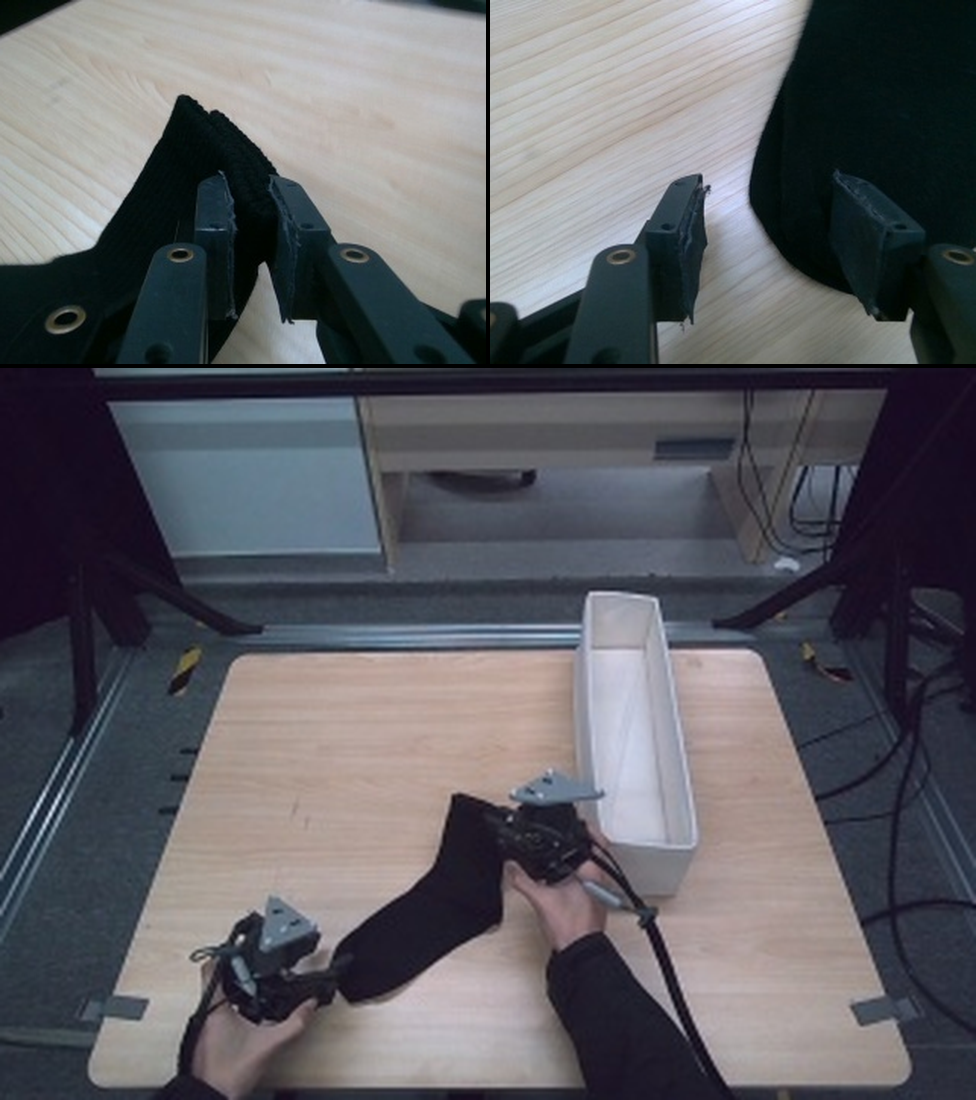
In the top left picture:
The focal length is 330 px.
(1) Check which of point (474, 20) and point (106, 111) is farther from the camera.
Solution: point (474, 20)
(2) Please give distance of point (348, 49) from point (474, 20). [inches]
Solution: 5.0
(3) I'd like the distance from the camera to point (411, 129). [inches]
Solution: 9.2
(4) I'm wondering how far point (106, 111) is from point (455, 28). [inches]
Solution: 12.7
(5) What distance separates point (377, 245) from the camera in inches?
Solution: 7.0
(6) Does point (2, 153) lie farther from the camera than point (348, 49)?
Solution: No
